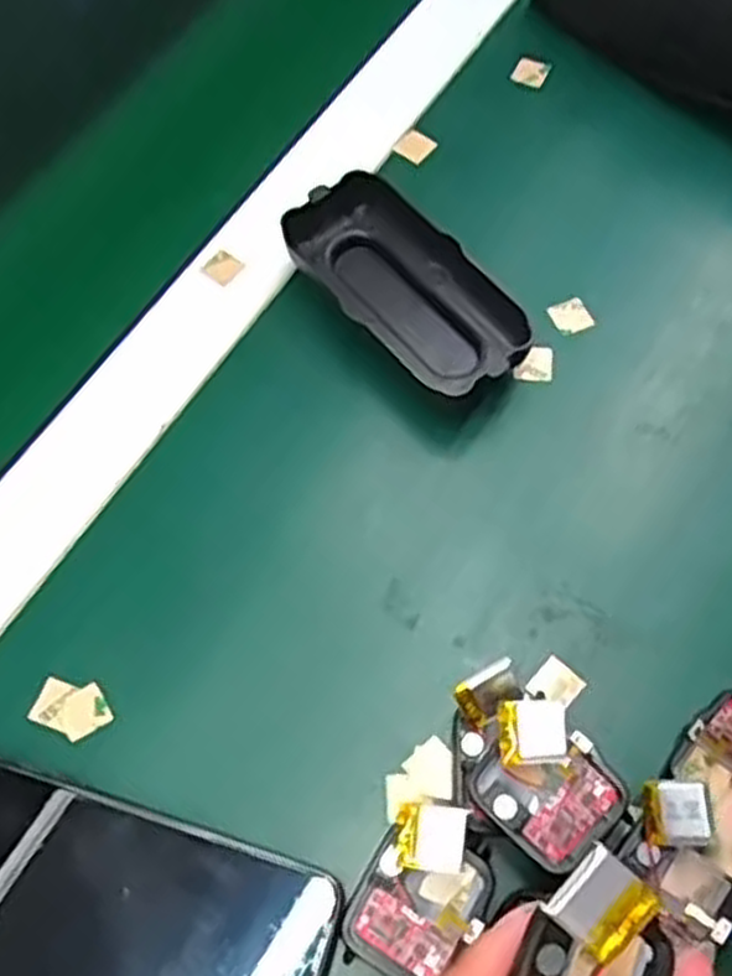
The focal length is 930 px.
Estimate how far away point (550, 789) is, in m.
0.286
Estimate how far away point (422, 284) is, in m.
0.368
